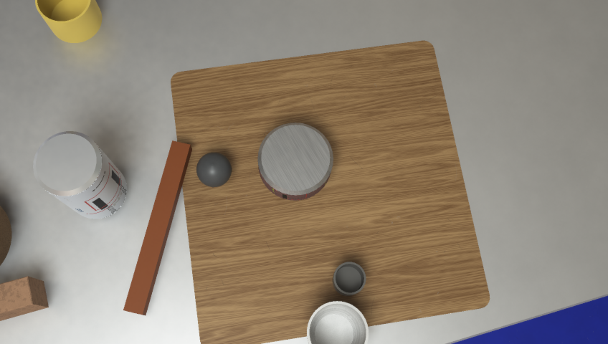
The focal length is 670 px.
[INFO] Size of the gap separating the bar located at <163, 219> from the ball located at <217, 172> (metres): 0.014 metres
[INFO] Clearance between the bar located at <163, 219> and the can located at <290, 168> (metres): 0.079 metres
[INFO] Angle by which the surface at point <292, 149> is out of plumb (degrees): 90°
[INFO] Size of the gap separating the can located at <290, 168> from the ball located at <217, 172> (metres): 0.030 metres
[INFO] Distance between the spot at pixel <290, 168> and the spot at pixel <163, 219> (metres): 0.152 metres
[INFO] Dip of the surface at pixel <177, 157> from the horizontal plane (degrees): 0°
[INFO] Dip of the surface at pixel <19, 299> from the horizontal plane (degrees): 0°
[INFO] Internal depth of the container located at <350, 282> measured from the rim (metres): 0.020 metres
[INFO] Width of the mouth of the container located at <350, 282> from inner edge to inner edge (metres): 0.031 metres
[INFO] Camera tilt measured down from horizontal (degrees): 75°
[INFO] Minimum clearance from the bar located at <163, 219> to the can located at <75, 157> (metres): 0.037 metres
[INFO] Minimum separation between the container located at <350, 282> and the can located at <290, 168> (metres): 0.085 metres
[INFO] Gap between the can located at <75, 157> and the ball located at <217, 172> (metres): 0.082 metres
